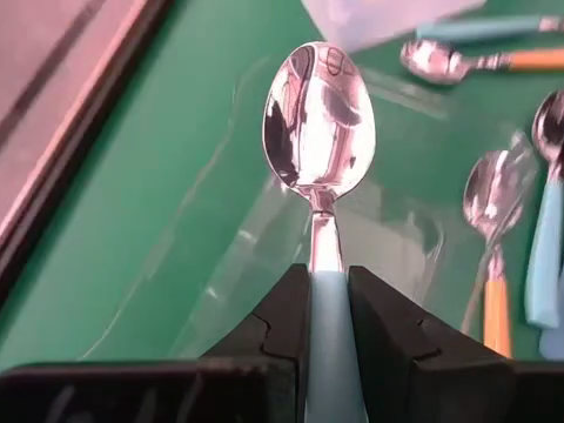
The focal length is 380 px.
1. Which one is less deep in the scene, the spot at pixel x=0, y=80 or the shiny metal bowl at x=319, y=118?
shiny metal bowl at x=319, y=118
